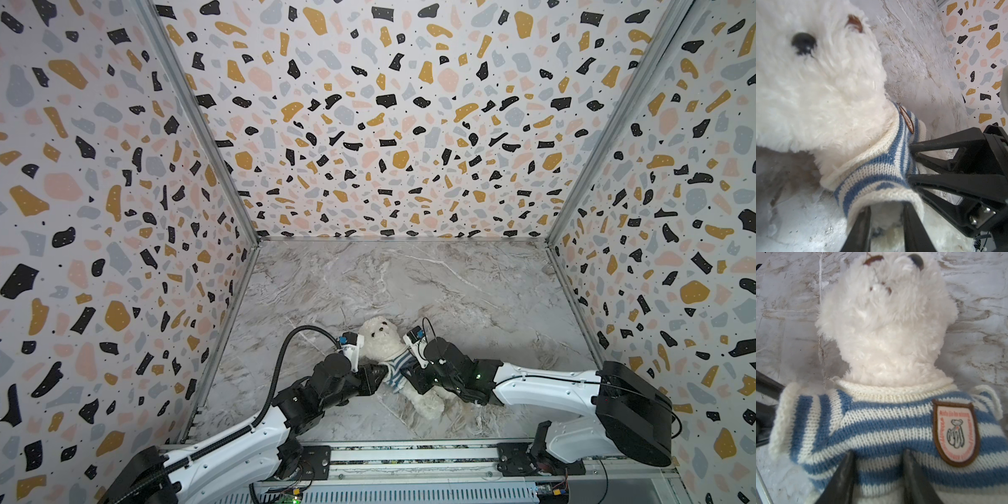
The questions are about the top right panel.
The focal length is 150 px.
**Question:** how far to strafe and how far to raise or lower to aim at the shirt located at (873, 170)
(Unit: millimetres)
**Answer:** left by 9 millimeters / up by 12 millimeters

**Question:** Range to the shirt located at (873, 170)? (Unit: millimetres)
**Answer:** approx. 109 millimeters

